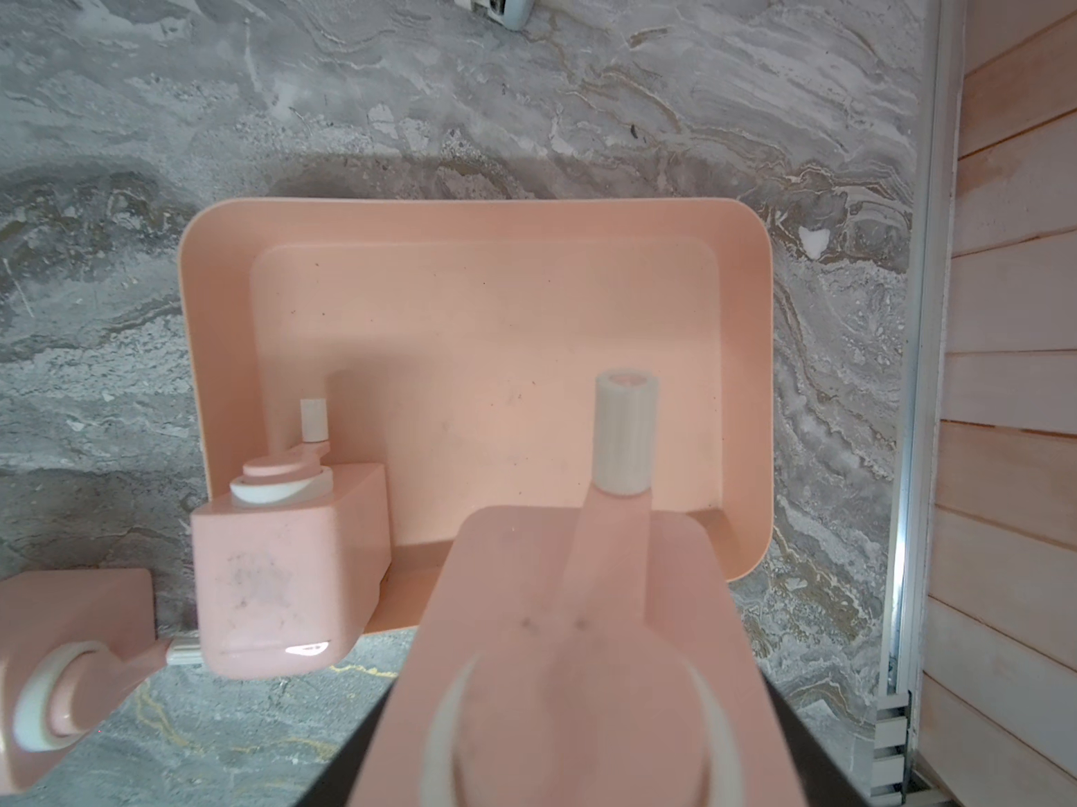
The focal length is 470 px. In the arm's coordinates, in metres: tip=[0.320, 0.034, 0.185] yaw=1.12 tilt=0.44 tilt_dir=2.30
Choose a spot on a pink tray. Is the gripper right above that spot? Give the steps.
Pink tray: pixel (520, 324)
Going straight down, the gripper lands at: (531, 485)
Error right in the picture ≈ -0.007 m
Error up in the picture ≈ 0.085 m
Picture right, in the arm's axes = (cos(yaw), sin(yaw)) = (cos(1.12), sin(1.12)) = (0.436, 0.900)
Picture up, in the arm's axes = (-sin(yaw), cos(yaw)) = (-0.900, 0.436)
Move = error right · picture right + error up · picture up = -0.007 · (0.436, 0.900) + 0.085 · (-0.900, 0.436) = (-0.080, 0.031) m
Target = tip + move = (0.320, 0.034) + (-0.080, 0.031) = (0.240, 0.065) m
Length of the move = √((-0.080)² + 0.031²) = 0.086 m
Lined up (within 0.02 m)? 0.086 ≥ 0.02, so no
